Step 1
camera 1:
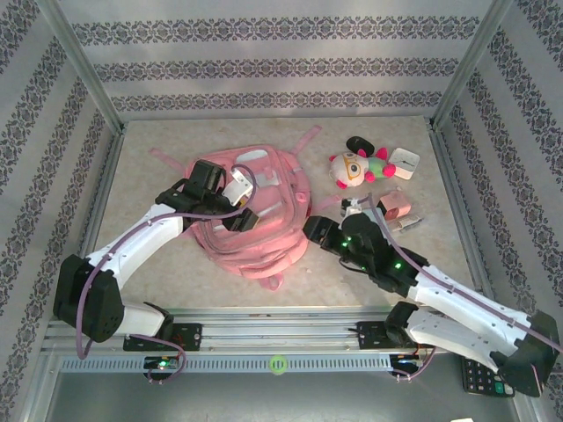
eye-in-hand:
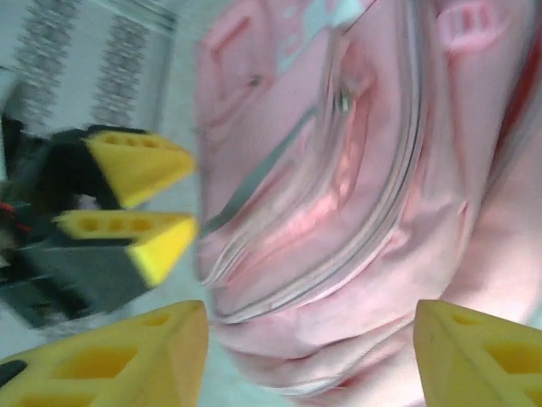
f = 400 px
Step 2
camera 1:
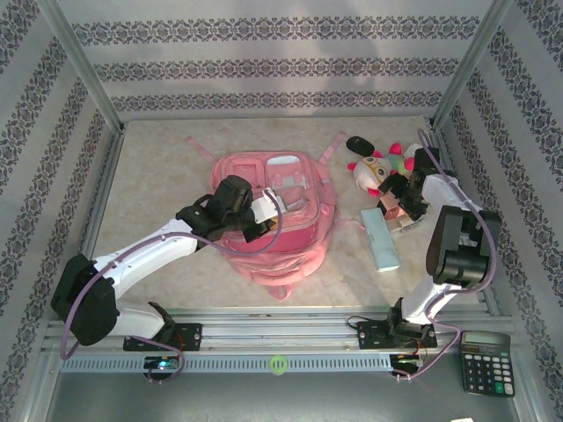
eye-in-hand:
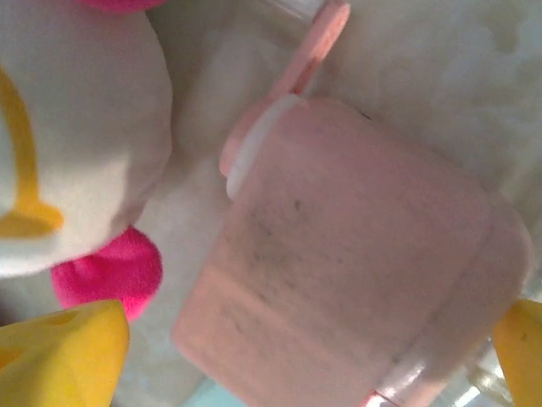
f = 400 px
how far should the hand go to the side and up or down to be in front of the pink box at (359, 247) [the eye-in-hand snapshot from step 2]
right: 1.0 centimetres, up: 2.4 centimetres
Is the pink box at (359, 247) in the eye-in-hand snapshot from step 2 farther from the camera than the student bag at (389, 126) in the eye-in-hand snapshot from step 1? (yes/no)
no
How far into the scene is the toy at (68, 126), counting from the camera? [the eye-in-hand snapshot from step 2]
roughly 9.4 centimetres
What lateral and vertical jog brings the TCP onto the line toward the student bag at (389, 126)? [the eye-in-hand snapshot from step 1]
right: 4.4 centimetres, up: 0.1 centimetres
